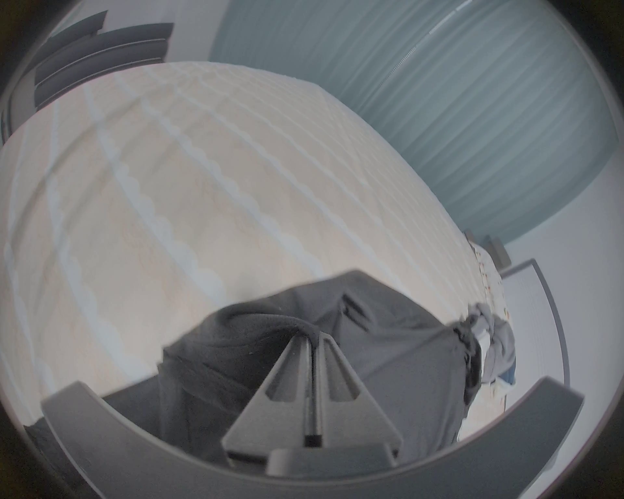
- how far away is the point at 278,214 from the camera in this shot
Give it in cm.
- 16.4 centimetres
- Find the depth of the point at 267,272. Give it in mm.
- 132 millimetres
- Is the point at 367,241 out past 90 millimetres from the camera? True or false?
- True
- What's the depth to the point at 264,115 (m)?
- 0.248 metres
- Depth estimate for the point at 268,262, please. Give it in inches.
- 5.4 inches
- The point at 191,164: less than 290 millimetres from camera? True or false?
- True
